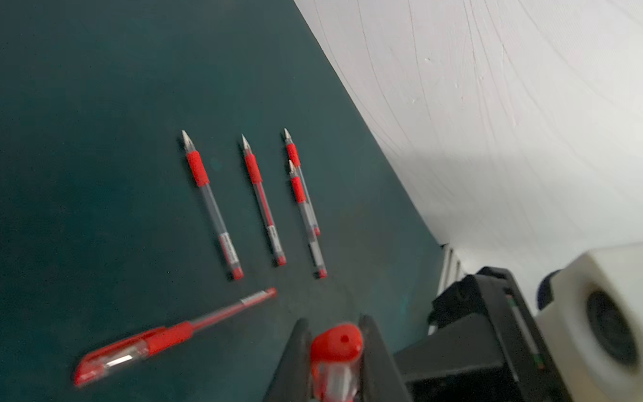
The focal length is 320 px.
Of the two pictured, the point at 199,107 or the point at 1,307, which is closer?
the point at 1,307

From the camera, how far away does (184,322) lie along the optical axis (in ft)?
0.801

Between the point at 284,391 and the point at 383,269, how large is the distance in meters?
0.408

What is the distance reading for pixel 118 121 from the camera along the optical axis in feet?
0.856

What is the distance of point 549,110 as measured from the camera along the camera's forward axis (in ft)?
1.698

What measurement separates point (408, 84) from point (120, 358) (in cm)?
58.5

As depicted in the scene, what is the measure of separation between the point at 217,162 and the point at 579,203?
606 millimetres

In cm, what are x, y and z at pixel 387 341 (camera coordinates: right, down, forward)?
(8.2, 15.7, 41.1)

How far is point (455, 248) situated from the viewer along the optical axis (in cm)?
68.7

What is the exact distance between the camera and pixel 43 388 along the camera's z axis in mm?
185

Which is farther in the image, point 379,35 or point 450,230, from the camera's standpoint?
point 450,230

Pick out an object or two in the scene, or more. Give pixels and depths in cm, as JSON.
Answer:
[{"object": "capped pen", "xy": [175, 334], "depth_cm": 23.6}]

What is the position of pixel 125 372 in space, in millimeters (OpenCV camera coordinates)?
(-117, 95, 212)

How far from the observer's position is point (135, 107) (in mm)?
276

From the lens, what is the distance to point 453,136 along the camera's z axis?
23.87 inches

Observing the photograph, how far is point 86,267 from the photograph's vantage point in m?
0.214

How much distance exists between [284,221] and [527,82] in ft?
1.567
